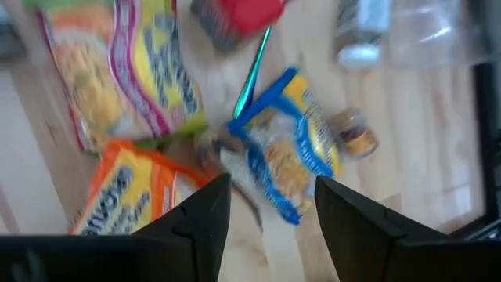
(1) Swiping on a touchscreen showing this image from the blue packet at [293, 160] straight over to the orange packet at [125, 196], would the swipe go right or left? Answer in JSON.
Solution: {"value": "left"}
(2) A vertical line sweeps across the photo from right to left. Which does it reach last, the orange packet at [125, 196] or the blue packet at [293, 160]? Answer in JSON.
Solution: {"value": "the orange packet"}
